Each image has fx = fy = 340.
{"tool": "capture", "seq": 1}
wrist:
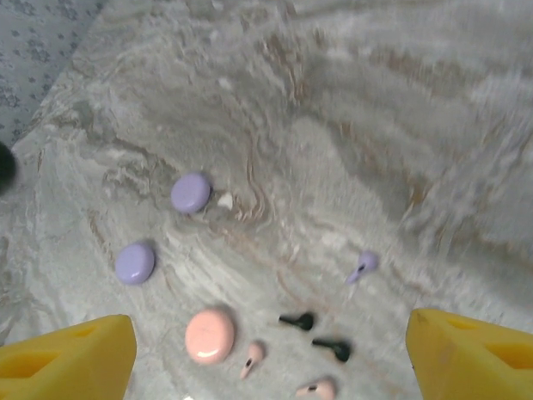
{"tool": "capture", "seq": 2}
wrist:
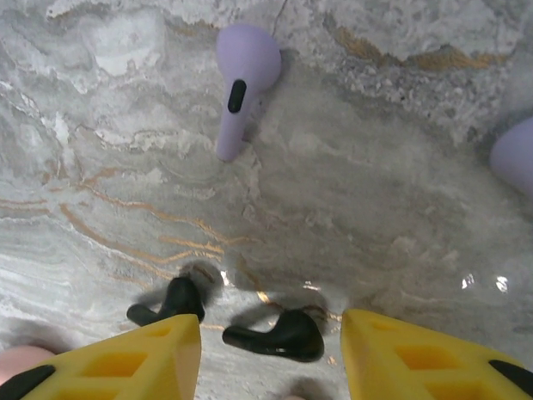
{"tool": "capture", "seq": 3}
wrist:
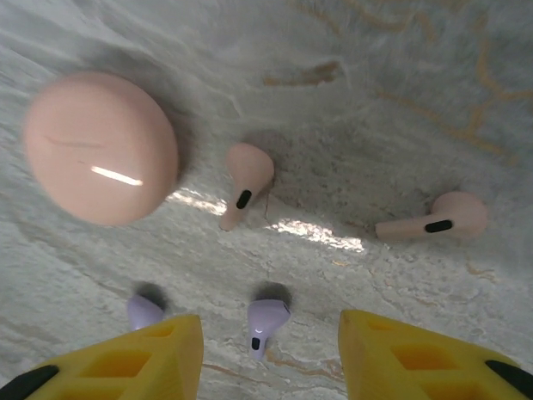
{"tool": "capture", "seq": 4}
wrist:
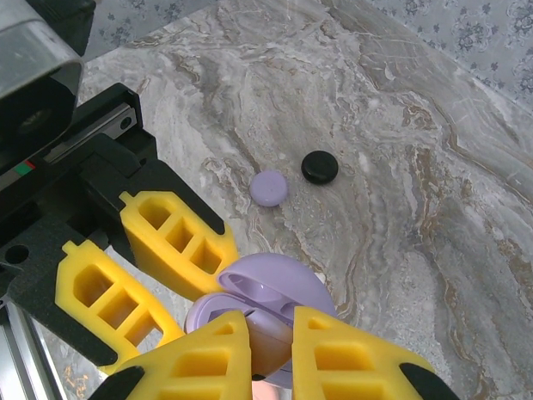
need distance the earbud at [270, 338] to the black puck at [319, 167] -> 37.7 centimeters
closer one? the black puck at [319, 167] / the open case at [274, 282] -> the open case
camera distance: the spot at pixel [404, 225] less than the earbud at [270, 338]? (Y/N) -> N
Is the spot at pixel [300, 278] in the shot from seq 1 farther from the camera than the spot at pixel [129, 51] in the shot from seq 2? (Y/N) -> Y
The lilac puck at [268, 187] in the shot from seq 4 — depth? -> 43.4 centimeters
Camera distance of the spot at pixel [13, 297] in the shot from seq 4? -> 9.4 centimeters
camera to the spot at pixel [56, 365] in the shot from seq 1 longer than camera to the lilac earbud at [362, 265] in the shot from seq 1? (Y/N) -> N
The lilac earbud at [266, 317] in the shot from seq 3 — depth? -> 12.5 centimeters
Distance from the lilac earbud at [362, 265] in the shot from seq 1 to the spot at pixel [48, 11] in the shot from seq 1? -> 81.6 centimeters
